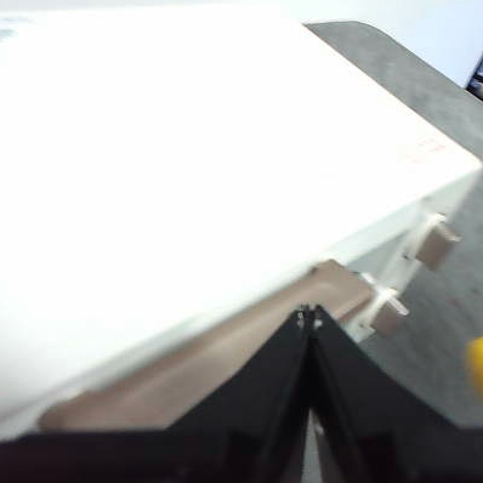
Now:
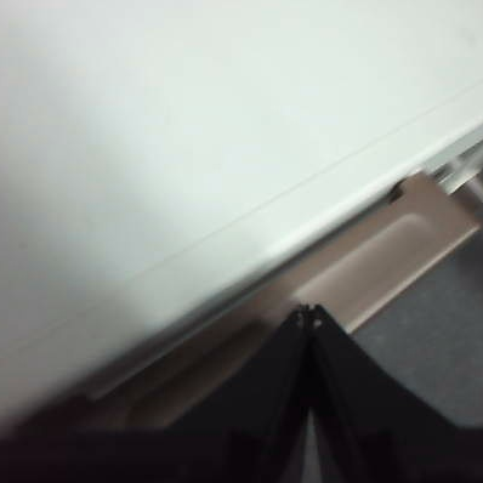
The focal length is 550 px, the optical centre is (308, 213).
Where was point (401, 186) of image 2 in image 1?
[317, 267]
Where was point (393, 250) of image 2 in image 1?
[311, 303]
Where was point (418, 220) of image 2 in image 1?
[328, 285]
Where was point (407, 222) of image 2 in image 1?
[320, 286]
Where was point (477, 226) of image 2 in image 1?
[373, 290]
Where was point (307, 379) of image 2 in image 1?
on the gripper
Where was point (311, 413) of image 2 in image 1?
on the gripper
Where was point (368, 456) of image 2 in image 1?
on the gripper
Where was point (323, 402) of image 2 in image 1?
on the gripper
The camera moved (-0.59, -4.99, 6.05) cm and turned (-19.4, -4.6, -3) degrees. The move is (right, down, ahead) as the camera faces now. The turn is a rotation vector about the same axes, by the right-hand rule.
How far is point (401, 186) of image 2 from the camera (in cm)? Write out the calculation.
Match in image 1: (317, 267)
Lens distortion: small
Corrected for the turn = (317, 267) rotated by (19.4, 4.6, 3) degrees = (365, 79)
Disparity in y = 79 − 186 = -107 px
Pixels from centre = 79 − 213 = -134 px
Depth = (focal length × move down − pixels from centre × move ahead) / disparity = (550 × (-4.99) − (-134) × 6.05) / (-107) = (-2744.5 − (-810.7)) / (-107) = -1933.8 / (-107) = 18.1 cm
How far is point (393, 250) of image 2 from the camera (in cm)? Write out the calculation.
Match in image 1: (311, 303)
Lens distortion: small
Corrected for the turn = (311, 303) rotated by (19.4, 4.6, 3) degrees = (356, 116)
Disparity in y = 116 − 250 = -134 px
Pixels from centre = 116 − 213 = -97 px
Depth = (focal length × move down − pixels from centre × move ahead) / disparity = (550 × (-4.99) − (-97) × 6.05) / (-134) = (-2744.5 − (-586.85)) / (-134) = -2157.65 / (-134) = 16.1 cm
